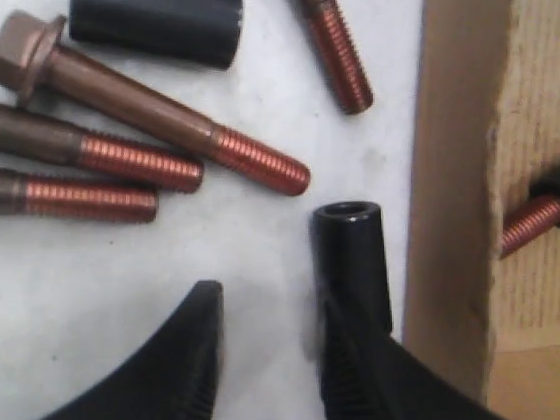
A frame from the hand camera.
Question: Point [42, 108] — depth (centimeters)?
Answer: Looks like 10.3 cm.

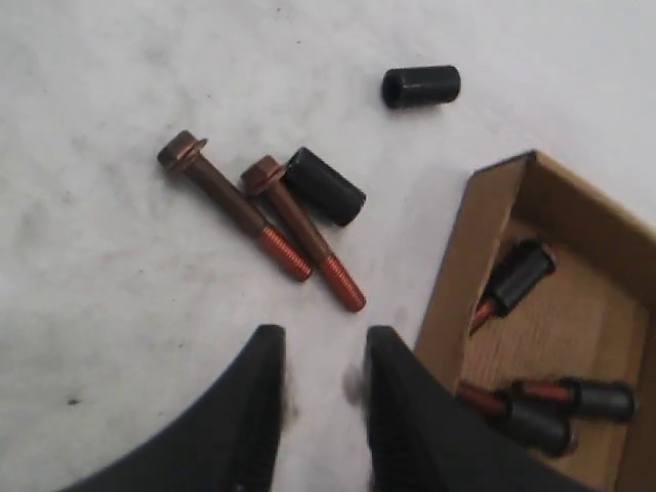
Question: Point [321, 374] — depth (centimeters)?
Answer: Looks like 20.4 cm.

